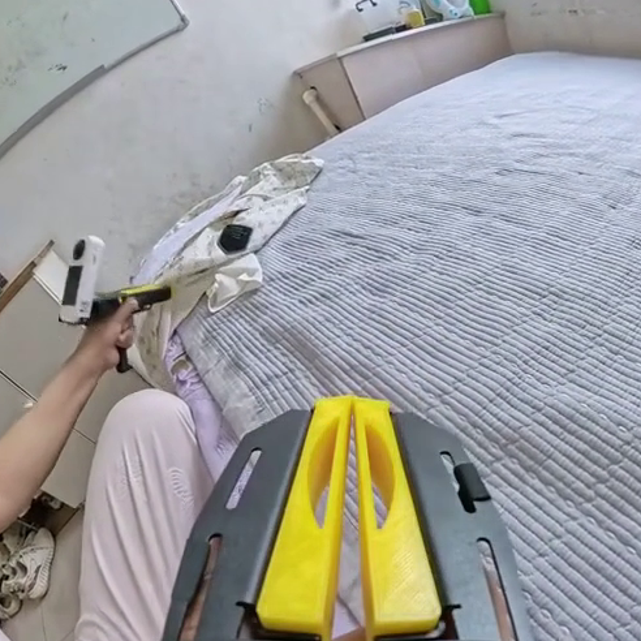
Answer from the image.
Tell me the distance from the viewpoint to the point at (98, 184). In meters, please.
1.25
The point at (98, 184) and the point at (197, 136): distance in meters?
0.42
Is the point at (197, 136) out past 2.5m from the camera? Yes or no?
no
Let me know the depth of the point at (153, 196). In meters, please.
1.36
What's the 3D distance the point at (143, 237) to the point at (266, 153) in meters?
0.60
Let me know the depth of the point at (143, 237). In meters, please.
1.40
